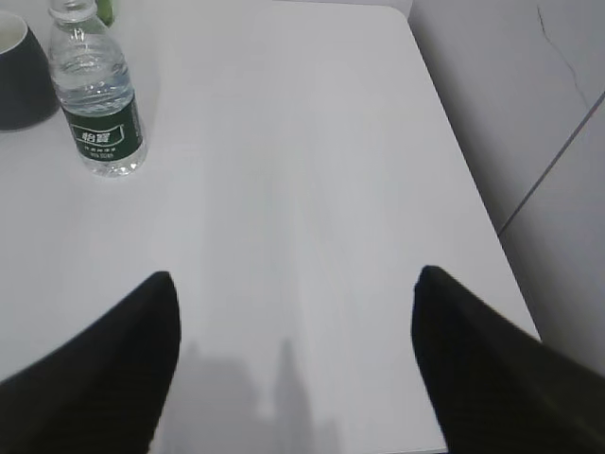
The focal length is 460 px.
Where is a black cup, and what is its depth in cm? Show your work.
Position in the image: (28, 99)
Opposite edges: (29, 29), (29, 126)
Apparent size = 126 − 29 = 97 px
Physical size ≈ 9.1 cm
Depth = focal length × physical size / apparent size = 460 × 9.1 / 97 = 43.2 cm
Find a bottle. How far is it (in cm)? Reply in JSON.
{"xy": [89, 70], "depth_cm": 33.5}
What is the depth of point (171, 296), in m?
0.112
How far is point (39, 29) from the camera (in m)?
0.563
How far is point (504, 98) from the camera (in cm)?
46.3
